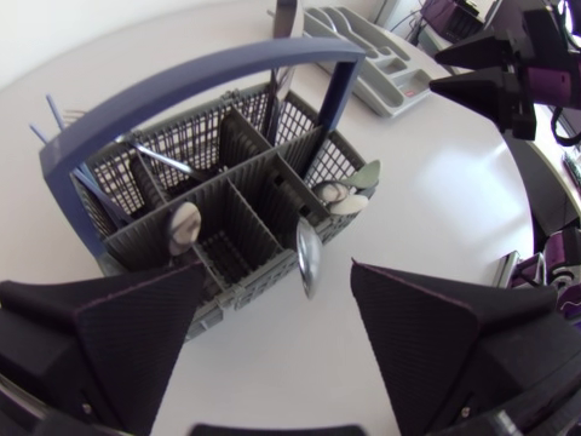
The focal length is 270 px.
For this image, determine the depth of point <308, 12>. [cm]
Close to 53.3 cm.
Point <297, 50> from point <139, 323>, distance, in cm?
14.0 cm or so.
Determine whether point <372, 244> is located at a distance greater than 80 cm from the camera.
no
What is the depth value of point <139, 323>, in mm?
I'd say 60 mm.
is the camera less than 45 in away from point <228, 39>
yes
